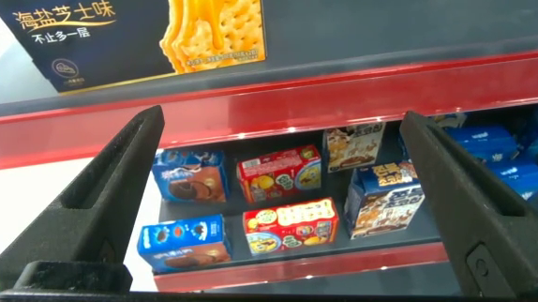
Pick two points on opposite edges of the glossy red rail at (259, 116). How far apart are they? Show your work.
Actual size ≈ 3.9 cm
Opposite edges: (256, 85), (262, 135)
Size in pixels = √((262 − 256)² + (135 − 85)²) = 50 px
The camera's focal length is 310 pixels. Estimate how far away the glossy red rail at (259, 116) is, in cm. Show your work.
Depth = focal length × actual size ÷ size in pixels = 310 × 3.9 ÷ 50 = 24.2 cm
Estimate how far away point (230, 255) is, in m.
0.488
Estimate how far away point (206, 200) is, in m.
0.577
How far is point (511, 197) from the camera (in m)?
0.083
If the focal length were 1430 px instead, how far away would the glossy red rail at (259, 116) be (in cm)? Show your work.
Depth = focal length × actual size ÷ size in pixels = 1430 × 3.9 ÷ 50 = 111.5 cm
